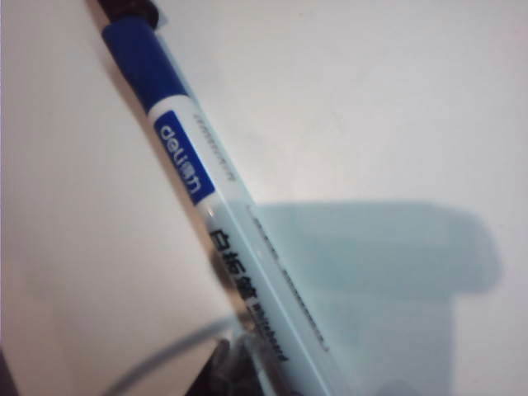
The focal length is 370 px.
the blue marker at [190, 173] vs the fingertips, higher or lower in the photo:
higher
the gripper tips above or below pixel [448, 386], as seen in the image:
above
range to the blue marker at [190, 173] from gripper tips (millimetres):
47
